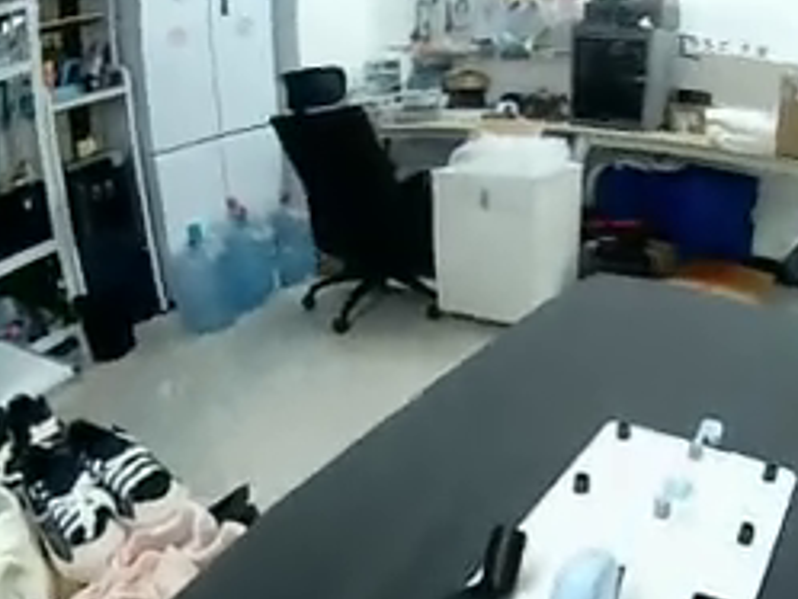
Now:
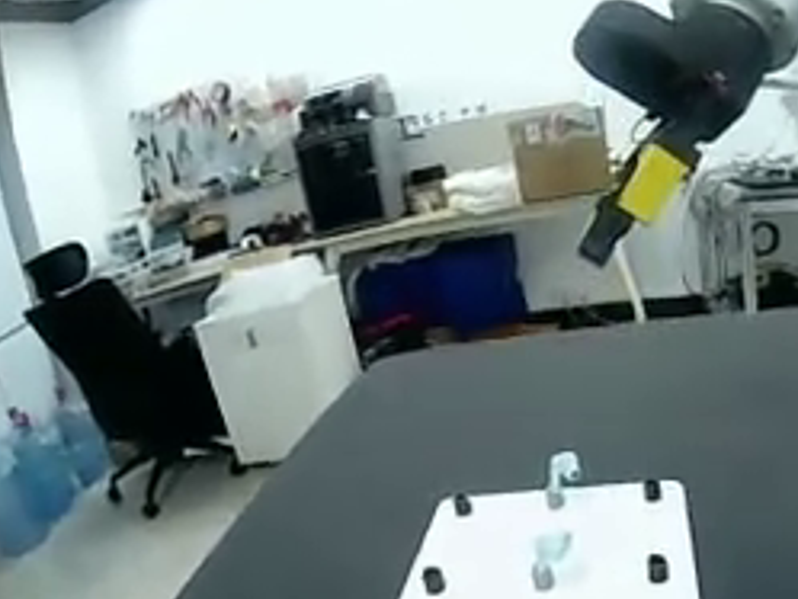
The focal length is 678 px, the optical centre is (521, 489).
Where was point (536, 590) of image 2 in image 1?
[653, 517]
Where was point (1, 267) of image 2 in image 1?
[255, 68]
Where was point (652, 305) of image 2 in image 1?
out of view
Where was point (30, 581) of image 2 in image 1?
[203, 358]
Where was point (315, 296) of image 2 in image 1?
[555, 178]
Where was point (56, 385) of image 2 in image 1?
[282, 189]
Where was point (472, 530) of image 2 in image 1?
[624, 453]
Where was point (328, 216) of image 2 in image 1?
[588, 106]
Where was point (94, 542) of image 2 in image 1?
[276, 340]
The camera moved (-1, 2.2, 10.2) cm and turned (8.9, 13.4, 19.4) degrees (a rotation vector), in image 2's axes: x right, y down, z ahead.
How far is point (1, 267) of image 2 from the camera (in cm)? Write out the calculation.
Same point in image 1: (255, 68)
Lens distortion: too large to triangulate
Estimated depth ≈ 249.6 cm
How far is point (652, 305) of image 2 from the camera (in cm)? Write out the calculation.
Same point in image 1: out of view, so can't triangulate
Estimated depth ≈ 312.7 cm
